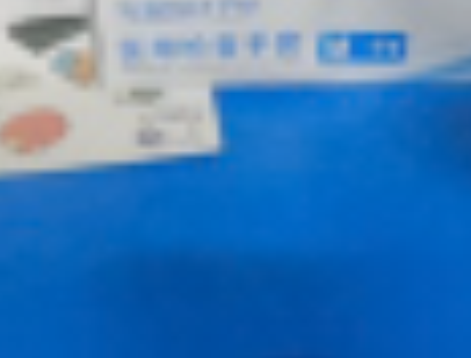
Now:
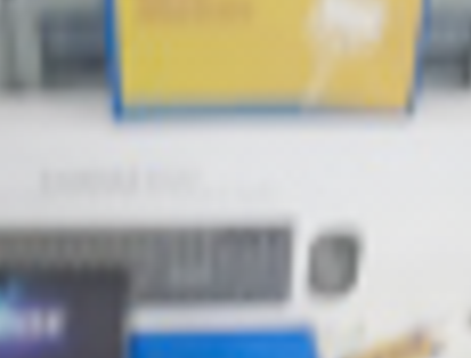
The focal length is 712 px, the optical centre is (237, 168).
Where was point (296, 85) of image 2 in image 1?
out of view
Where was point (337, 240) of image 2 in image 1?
out of view
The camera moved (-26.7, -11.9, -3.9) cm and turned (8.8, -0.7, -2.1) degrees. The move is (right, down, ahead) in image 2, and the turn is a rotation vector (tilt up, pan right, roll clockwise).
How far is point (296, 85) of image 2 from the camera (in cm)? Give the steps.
Match in image 1: out of view, so can't triangulate
Depth ≈ 33.9 cm
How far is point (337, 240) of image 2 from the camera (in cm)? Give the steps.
Match in image 1: out of view, so can't triangulate
Depth ≈ 39.0 cm
